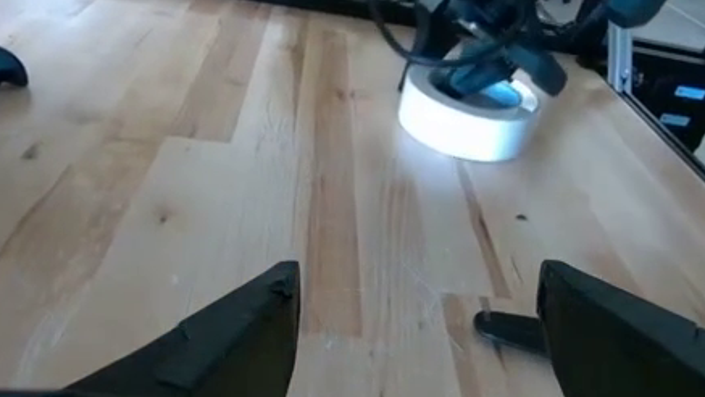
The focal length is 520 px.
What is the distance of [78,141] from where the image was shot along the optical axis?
13.64 inches

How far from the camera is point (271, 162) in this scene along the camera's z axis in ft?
1.19

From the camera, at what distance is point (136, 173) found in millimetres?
329

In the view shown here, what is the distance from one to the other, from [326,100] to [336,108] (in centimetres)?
1.5

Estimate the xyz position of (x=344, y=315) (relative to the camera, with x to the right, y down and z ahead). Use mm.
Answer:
(-4, 59, 264)

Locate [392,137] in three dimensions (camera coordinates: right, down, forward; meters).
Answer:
(0.033, -0.049, 0.419)

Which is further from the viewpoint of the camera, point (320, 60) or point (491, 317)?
point (320, 60)

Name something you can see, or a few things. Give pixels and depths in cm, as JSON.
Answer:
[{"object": "tape roll", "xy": [465, 118], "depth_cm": 39.6}]

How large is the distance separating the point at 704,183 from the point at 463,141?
231mm

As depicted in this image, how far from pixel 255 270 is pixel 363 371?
8.1 cm

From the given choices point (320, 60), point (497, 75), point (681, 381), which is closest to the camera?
point (681, 381)

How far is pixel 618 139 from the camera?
19.27 inches

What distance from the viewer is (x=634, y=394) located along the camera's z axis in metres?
0.07

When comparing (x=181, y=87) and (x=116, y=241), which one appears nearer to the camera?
(x=116, y=241)

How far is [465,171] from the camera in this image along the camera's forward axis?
1.296ft

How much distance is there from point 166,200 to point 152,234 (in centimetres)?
3.0

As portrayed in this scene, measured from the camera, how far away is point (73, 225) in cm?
28.5

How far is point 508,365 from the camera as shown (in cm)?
25.3
